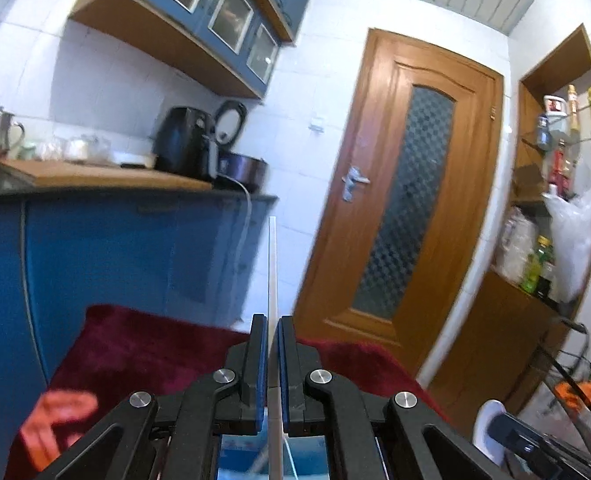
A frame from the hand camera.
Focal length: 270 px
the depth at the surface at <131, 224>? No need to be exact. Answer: around 558 mm
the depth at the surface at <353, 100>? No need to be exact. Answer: around 1294 mm
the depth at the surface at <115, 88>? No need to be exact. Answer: around 781 mm
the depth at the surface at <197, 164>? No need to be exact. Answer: around 1007 mm
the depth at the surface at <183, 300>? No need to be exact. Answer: around 900 mm
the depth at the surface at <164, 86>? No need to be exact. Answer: around 1023 mm
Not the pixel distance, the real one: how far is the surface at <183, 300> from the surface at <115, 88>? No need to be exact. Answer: around 894 mm
